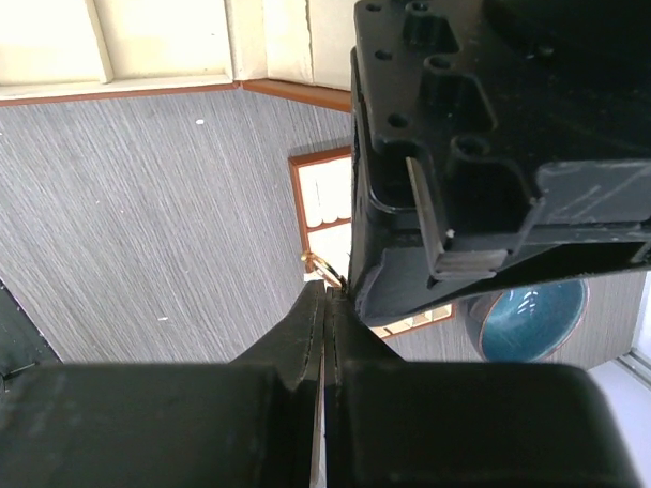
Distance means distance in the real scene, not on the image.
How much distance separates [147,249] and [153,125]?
0.106m

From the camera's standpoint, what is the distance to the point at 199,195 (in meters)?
0.353

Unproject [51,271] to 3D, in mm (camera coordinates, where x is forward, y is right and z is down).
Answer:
(346, -225, 22)

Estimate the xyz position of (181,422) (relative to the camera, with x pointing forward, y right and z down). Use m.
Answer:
(0.031, -0.011, 0.013)

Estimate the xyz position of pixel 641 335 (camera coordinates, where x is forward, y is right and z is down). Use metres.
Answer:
(0.658, 0.508, 0.147)

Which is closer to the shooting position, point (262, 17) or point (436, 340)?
point (262, 17)

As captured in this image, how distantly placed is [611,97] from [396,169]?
0.105ft

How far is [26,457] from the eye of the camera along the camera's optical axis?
3.0 centimetres

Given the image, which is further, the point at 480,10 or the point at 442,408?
the point at 480,10

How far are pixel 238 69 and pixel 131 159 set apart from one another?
0.406 ft

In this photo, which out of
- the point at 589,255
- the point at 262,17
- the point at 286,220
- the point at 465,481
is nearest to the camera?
the point at 465,481

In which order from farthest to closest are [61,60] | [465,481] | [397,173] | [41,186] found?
[41,186], [61,60], [397,173], [465,481]

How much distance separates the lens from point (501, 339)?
1.638ft

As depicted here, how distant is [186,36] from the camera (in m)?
0.293

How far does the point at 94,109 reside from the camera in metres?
0.304

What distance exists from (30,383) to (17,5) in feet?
1.064

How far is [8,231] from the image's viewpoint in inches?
12.71

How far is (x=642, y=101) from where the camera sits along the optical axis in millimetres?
55

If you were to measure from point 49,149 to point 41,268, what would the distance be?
10.0 centimetres

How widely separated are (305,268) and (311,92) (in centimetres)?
21.3

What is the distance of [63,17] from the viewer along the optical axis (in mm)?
269

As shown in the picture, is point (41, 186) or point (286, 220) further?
point (286, 220)

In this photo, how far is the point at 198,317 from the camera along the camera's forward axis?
40.5cm
